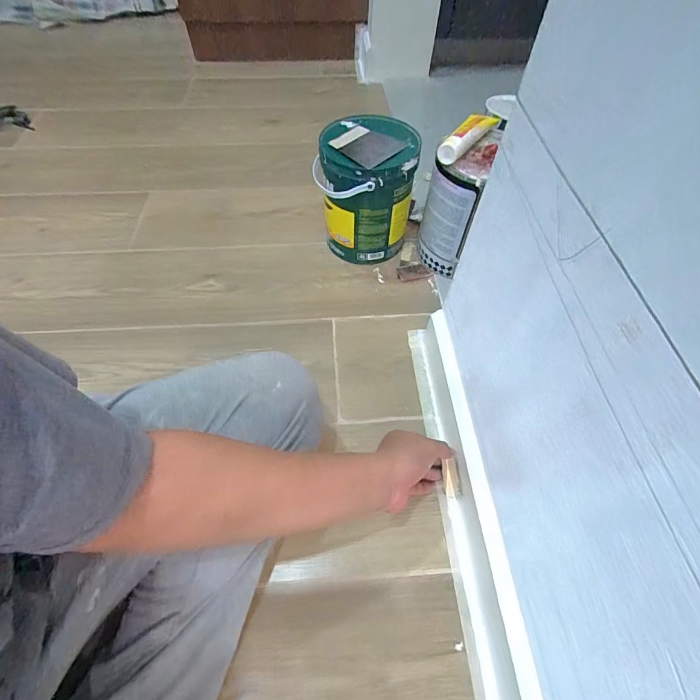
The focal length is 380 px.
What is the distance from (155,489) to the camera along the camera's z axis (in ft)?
0.930

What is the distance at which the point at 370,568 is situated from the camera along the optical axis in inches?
18.76

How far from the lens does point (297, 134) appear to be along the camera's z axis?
98.8cm

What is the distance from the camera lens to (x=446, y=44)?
4.036 feet

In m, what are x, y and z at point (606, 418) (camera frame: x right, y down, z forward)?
(0.170, 0.045, 0.253)

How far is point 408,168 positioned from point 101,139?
3.138ft

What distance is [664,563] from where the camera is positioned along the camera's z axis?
0.701ft

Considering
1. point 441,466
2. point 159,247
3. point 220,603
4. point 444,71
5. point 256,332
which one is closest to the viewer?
point 220,603

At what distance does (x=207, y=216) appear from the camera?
0.874m

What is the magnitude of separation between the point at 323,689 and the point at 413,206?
85.9cm

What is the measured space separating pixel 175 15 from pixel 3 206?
117.3 cm

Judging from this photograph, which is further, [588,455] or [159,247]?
[159,247]

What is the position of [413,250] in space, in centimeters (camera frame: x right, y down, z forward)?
(13.1, -20.5, 78.8)

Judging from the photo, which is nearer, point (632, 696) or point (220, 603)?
point (632, 696)

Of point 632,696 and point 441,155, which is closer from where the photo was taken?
point 632,696

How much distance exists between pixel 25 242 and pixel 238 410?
792 millimetres

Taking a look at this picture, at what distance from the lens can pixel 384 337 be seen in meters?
0.668

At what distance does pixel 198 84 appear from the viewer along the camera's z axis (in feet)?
3.968

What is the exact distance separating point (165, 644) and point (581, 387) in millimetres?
444

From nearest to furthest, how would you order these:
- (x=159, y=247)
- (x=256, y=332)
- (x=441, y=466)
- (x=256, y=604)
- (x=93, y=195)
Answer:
(x=256, y=604) → (x=441, y=466) → (x=256, y=332) → (x=159, y=247) → (x=93, y=195)

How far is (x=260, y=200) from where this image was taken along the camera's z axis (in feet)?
2.921

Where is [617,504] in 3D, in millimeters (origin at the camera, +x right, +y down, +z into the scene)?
(173, 100, 246)

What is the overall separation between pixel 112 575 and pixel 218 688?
0.189m
